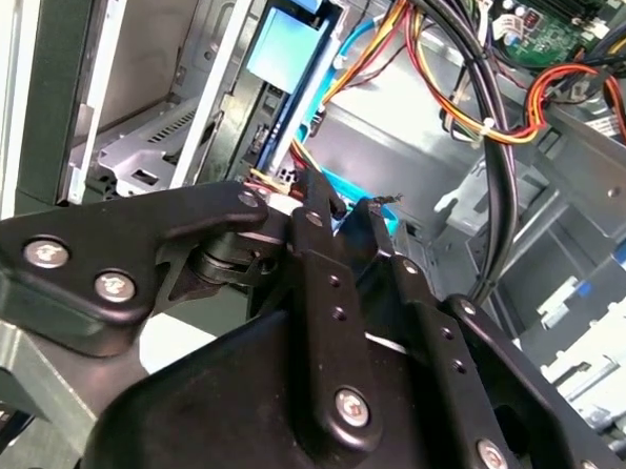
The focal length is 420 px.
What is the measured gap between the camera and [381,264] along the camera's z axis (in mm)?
123

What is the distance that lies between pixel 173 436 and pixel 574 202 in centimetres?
23.2

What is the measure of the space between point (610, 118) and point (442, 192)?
0.126 m

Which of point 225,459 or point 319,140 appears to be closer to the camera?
point 225,459

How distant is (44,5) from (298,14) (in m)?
0.093

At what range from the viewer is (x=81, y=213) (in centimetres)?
7.9

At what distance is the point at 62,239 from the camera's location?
0.071 m

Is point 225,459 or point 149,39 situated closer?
point 225,459

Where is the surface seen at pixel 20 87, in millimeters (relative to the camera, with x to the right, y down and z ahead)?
(-251, -126, 348)

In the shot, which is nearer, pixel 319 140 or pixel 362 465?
pixel 362 465

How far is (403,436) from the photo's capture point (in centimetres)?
7.2

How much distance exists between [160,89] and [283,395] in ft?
0.882

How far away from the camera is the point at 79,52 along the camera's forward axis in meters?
0.156

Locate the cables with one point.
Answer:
(477,81)

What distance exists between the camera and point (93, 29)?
15.4 cm

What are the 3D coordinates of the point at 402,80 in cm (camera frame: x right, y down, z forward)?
(6.7, -11.6, 31.5)

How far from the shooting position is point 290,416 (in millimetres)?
65

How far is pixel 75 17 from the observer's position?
0.150m
